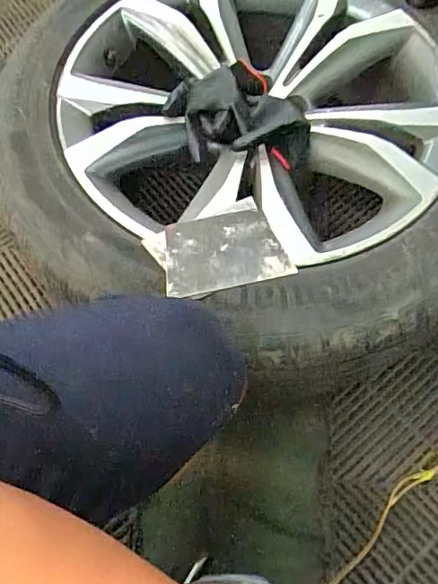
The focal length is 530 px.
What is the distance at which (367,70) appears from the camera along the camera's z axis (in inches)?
30.82

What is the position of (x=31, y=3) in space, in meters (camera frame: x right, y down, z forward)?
(-0.406, -0.625, 1.164)

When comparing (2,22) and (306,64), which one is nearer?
(306,64)

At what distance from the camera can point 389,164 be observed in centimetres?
67.4

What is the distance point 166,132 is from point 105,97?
0.094 metres

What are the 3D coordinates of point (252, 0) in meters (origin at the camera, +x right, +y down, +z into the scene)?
(0.052, -0.450, 0.834)

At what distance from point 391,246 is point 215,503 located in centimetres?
40.7

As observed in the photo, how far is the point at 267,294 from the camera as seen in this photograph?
0.581 metres

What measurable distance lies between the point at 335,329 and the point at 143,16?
0.543 metres

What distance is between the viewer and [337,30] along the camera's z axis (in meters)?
0.777

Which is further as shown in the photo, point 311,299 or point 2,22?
point 2,22

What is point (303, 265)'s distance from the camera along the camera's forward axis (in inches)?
23.85

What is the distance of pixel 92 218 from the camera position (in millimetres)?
618

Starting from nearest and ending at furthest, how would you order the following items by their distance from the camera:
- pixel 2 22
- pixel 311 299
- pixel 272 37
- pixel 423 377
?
pixel 311 299 < pixel 423 377 < pixel 272 37 < pixel 2 22

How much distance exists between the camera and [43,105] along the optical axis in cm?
69.9

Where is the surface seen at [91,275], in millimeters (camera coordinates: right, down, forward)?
(-142, -18, 589)

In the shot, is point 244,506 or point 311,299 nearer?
point 311,299

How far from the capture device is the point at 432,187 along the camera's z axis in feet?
2.142

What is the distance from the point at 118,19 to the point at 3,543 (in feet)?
2.401

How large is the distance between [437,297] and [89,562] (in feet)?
1.523

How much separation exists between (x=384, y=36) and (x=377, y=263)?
0.379m

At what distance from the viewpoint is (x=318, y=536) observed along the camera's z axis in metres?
0.693

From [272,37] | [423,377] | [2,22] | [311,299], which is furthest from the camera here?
[2,22]
